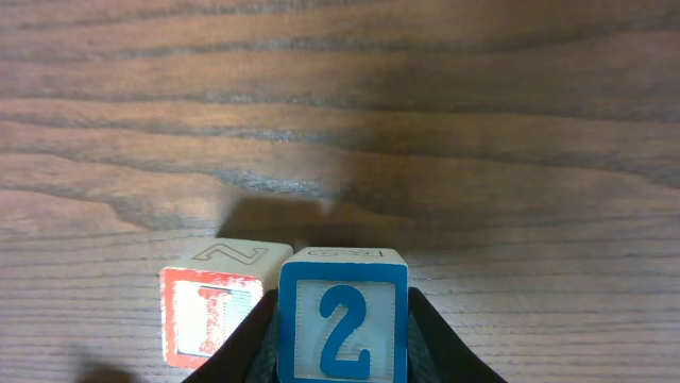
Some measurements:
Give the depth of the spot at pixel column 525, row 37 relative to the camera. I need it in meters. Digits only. 0.103
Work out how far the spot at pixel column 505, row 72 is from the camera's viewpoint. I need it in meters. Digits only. 0.105
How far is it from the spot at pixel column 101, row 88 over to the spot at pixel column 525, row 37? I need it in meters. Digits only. 0.143
